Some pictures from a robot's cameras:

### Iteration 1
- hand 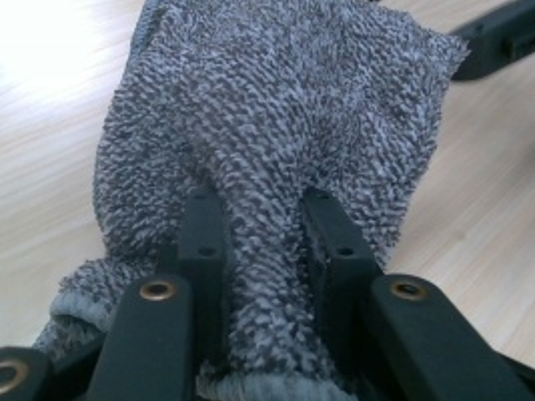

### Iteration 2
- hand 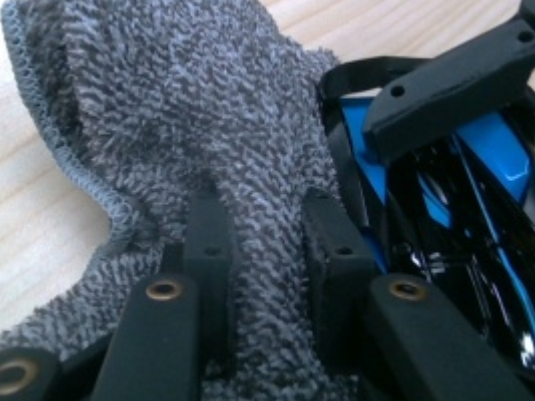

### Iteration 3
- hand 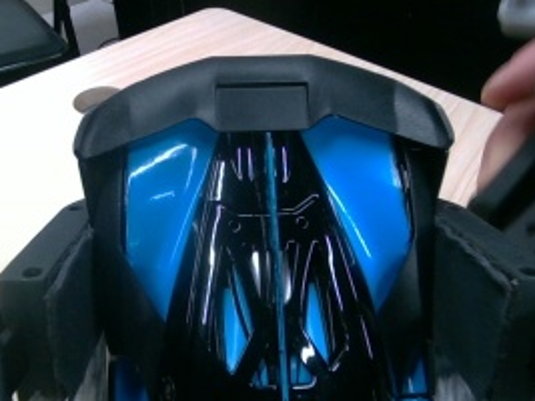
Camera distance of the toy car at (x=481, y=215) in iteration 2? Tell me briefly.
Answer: It's roughly 11 cm from the lens.
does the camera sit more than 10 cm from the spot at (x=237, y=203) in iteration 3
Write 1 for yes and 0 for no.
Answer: 0
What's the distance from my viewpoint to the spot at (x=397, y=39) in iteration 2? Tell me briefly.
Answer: Roughly 19 cm from the viewpoint.
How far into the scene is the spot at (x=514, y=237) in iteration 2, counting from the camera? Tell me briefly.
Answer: Roughly 11 cm.
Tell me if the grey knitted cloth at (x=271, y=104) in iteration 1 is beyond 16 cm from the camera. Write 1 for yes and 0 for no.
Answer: 0
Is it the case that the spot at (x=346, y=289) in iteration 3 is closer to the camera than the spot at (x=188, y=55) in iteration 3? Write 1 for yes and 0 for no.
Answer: 1
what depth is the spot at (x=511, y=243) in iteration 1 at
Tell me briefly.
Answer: 24 cm from the camera.
